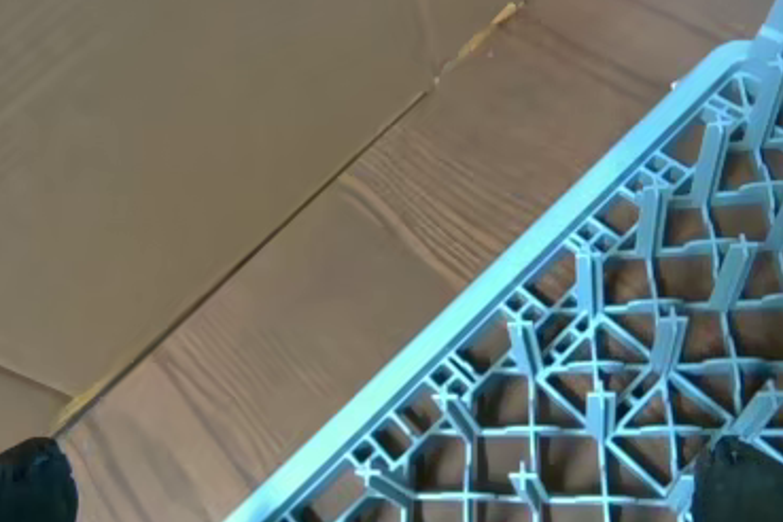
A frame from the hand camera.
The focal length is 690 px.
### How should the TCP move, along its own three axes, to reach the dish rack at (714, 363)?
19.3 centimeters right; 16.6 centimeters down; 25.1 centimeters forward.

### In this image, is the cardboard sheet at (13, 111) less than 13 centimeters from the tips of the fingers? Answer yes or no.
No.

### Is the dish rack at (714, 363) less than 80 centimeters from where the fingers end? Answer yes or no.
Yes.

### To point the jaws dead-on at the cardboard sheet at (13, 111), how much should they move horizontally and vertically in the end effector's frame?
18.6 centimeters left; 2.5 centimeters down.

